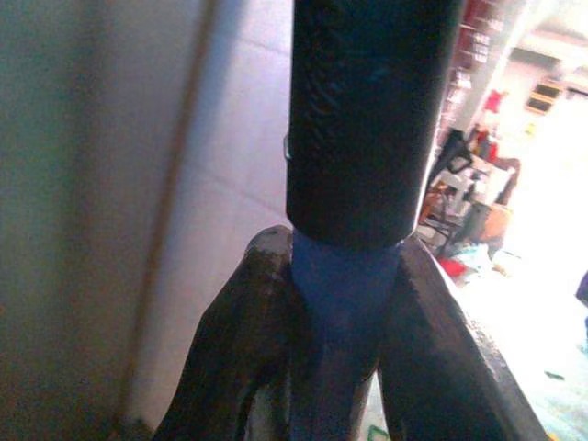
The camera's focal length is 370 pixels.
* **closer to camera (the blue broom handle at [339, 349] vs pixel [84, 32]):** blue broom handle at [339, 349]
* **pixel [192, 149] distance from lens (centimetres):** 56.9
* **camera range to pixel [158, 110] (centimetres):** 48.1
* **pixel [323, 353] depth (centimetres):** 7.4
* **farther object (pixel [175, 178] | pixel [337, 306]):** pixel [175, 178]
